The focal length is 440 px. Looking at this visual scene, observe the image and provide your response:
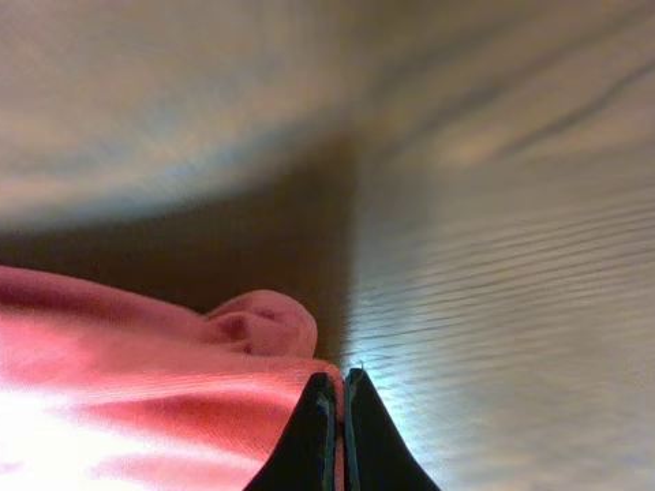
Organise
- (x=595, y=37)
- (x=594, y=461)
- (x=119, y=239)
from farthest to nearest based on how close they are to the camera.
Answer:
(x=594, y=461) → (x=119, y=239) → (x=595, y=37)

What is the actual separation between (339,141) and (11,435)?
0.637ft

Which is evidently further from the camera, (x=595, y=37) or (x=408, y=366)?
(x=408, y=366)

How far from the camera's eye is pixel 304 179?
0.177 metres

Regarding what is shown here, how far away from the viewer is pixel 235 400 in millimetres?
180

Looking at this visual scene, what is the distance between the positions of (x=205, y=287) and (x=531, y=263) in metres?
0.139

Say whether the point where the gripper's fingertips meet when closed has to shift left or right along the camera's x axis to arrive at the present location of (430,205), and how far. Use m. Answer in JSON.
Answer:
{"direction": "right", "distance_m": 0.040}

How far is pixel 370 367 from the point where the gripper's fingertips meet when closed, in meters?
0.110

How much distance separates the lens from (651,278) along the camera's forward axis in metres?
0.185

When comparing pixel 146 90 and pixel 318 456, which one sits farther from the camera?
pixel 146 90

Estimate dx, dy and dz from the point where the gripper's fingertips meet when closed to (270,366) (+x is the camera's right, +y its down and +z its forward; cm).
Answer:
(-2.4, 1.3, 7.8)

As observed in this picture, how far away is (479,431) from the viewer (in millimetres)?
210

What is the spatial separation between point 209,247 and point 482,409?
145 millimetres

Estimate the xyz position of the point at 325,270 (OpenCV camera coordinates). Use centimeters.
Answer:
(-0.1, 1.1, 18.8)

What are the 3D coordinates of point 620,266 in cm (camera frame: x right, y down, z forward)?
(12.4, 0.9, 18.4)

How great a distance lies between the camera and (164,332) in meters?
0.180

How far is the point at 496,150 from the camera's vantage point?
0.171m

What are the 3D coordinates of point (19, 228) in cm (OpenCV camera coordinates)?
(-12.9, -0.7, 18.6)

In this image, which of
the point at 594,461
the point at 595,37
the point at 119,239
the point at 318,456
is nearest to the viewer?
the point at 318,456

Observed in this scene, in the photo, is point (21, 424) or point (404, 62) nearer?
point (404, 62)

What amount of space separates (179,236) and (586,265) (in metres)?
0.171

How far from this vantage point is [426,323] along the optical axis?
19.4 centimetres

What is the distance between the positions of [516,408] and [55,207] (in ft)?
0.729

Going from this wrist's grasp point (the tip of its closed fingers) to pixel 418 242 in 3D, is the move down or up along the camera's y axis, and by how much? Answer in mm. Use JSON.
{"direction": "up", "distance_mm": 36}

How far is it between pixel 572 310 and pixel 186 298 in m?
0.168

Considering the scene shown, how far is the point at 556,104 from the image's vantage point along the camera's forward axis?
0.165 m

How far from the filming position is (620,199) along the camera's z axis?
0.175 metres
